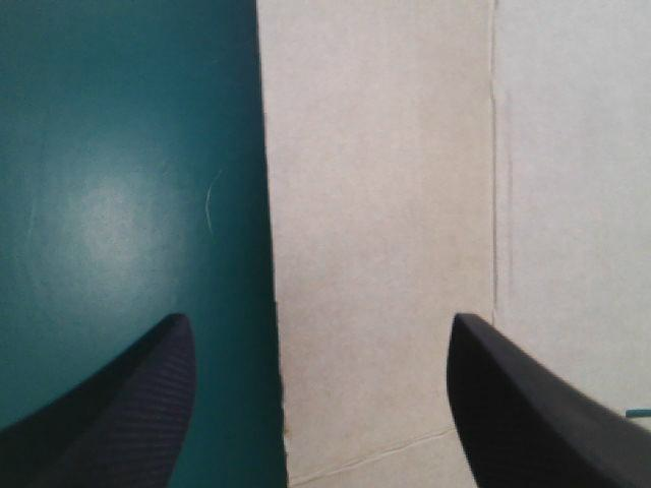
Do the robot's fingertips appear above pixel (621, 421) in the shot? yes
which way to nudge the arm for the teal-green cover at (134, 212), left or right left
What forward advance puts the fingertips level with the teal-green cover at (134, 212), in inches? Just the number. 4.2
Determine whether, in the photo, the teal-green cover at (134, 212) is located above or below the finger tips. above
